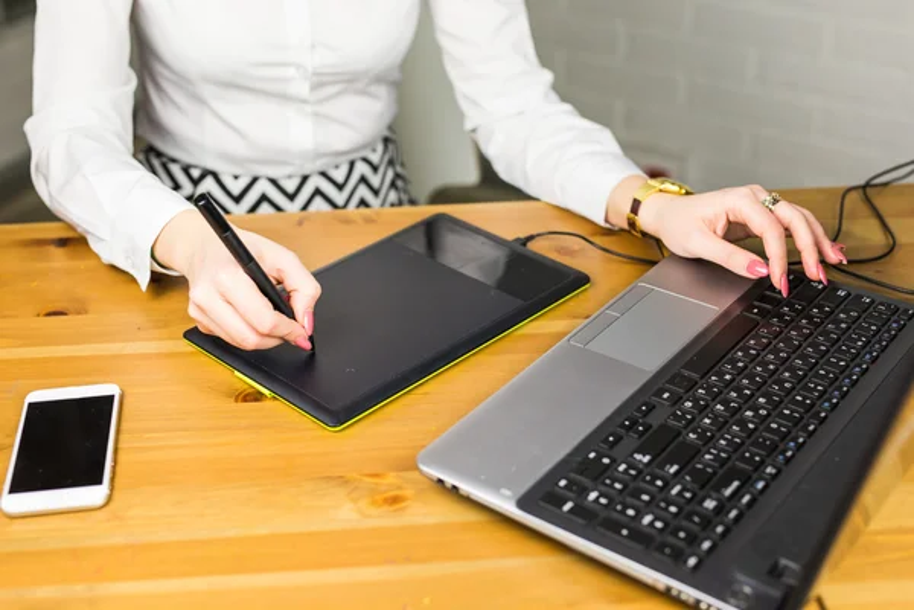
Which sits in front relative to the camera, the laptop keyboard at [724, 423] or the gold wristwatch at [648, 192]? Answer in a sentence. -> That would be the laptop keyboard.
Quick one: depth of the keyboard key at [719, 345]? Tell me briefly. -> Approximately 44.7 inches.
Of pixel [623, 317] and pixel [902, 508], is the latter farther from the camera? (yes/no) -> No.
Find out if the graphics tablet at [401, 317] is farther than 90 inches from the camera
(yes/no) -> No.
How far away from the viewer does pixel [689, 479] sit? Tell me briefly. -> Approximately 39.3 inches.
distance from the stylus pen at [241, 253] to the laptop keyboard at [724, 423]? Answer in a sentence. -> The distance is about 14.3 inches.
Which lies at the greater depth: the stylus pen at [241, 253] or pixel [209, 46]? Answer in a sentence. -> Pixel [209, 46] is more distant.
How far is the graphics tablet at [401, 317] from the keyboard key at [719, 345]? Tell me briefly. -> Roughly 9.6 inches.
